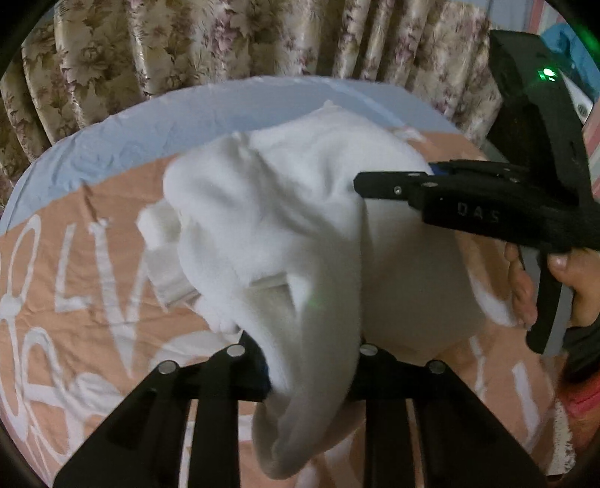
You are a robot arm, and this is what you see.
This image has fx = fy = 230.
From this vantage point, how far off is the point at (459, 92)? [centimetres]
50.2

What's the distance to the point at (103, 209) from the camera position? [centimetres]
18.3

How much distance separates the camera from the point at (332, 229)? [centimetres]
12.5

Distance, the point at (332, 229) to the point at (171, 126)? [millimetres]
303

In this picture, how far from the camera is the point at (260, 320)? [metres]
0.082

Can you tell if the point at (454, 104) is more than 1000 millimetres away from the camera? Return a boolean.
False

